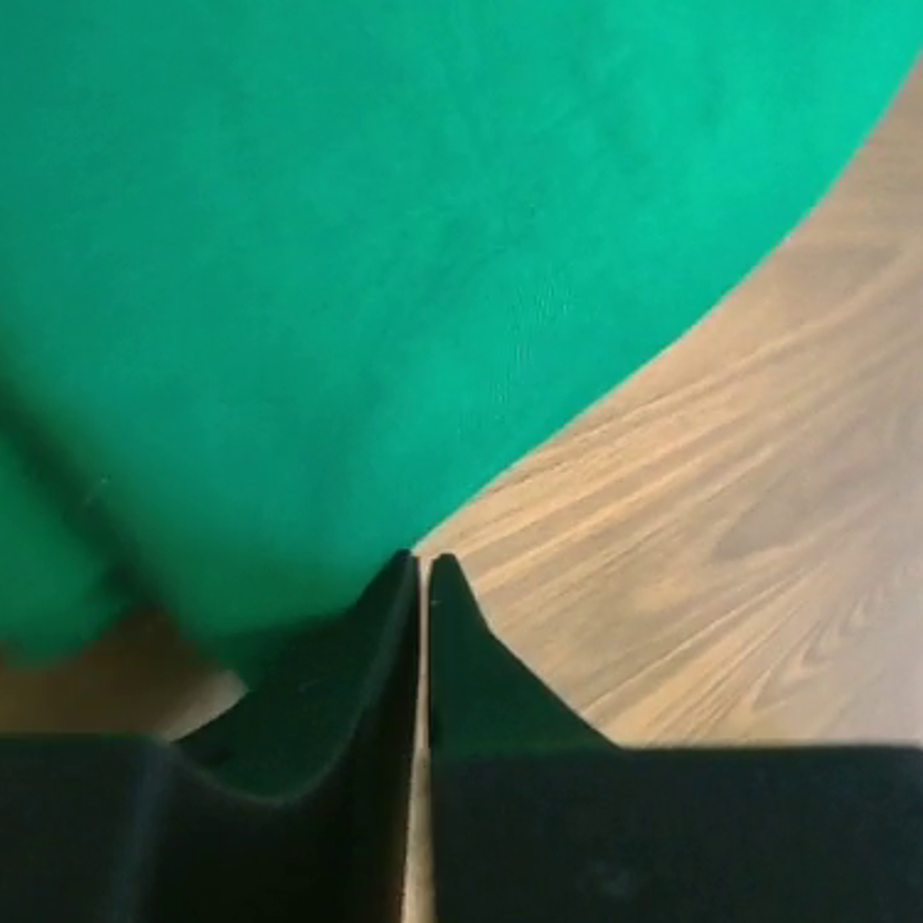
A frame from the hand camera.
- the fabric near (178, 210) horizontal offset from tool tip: 2.7 cm left
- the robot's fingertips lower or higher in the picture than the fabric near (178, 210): lower
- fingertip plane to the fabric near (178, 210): 1.0 cm
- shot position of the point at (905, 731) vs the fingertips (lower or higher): lower
